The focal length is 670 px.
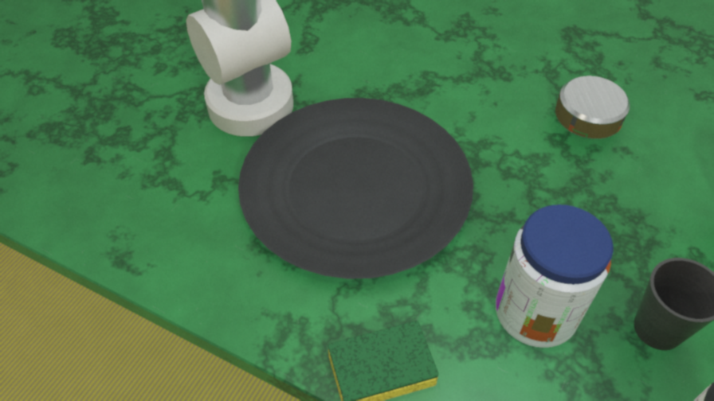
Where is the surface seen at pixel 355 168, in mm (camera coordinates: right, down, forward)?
(-2, -39, 796)

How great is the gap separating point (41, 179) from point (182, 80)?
222mm

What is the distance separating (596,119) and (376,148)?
267mm

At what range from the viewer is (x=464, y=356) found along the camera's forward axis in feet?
2.140

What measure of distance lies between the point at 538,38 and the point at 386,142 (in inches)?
11.95

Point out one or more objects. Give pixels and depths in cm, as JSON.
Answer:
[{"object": "sponge", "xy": [382, 364], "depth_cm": 62.0}, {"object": "plate", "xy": [355, 188], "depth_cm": 77.7}, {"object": "can", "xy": [592, 107], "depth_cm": 81.6}, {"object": "jar", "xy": [553, 274], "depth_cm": 56.0}]

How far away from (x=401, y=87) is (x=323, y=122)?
12.6 centimetres

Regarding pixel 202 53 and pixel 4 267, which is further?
pixel 4 267

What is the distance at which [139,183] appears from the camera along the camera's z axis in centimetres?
78.7

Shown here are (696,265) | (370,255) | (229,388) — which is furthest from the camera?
(229,388)

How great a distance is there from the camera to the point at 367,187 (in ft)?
2.553

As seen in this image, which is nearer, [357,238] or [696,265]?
[696,265]

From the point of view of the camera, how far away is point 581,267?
0.559m

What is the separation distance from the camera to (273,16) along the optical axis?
74.9 centimetres

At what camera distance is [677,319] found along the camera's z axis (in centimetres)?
59.5

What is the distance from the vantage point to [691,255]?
725 mm

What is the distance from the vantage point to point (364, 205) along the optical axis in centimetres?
76.2

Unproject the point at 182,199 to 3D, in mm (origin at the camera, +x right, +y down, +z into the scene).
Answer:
(-202, -1, 772)
